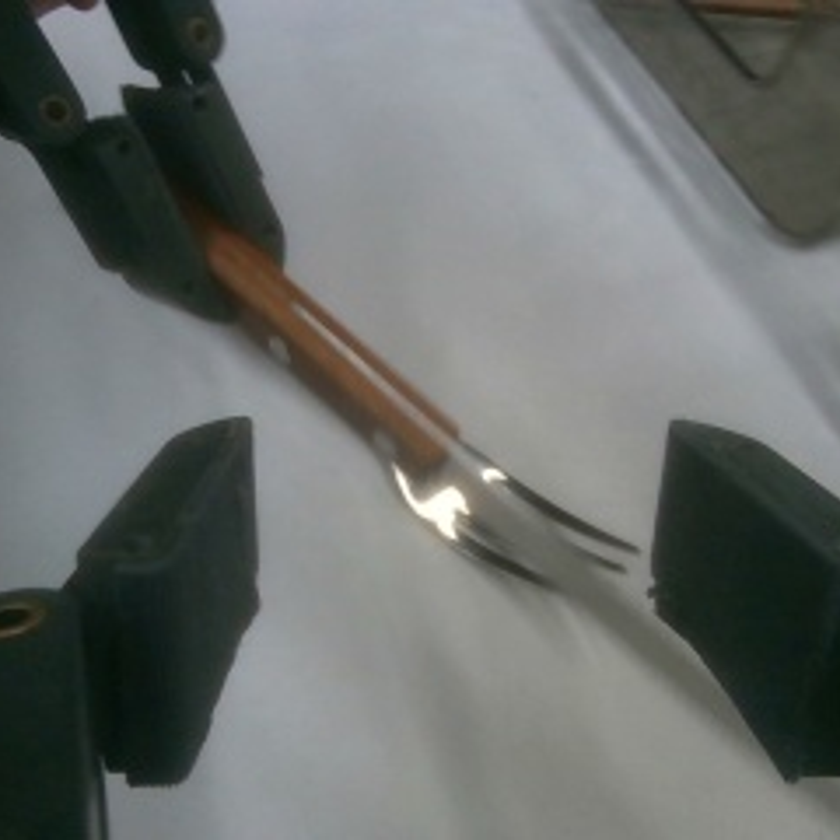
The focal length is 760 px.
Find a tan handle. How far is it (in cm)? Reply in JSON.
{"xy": [299, 330], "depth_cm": 14.6}
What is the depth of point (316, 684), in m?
0.168
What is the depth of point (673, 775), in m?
0.159
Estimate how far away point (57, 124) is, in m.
0.122
